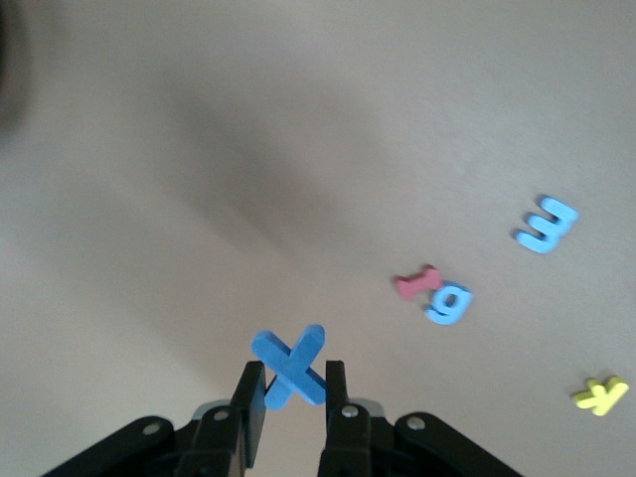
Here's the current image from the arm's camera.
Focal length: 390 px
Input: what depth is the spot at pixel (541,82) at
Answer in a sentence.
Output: As far as I can tell, the spot at pixel (541,82) is 24.3 cm from the camera.
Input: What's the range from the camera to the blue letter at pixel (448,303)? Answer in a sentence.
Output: The camera sees the blue letter at pixel (448,303) at a depth of 29.1 cm.
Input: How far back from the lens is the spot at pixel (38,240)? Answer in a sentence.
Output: From the lens, the spot at pixel (38,240) is about 32.7 cm away.
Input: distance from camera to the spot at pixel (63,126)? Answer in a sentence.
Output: From the viewpoint of this photo, the spot at pixel (63,126) is 29.3 cm away.
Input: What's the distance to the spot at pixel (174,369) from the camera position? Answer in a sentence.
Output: From where the picture was taken, the spot at pixel (174,369) is about 34.8 cm away.
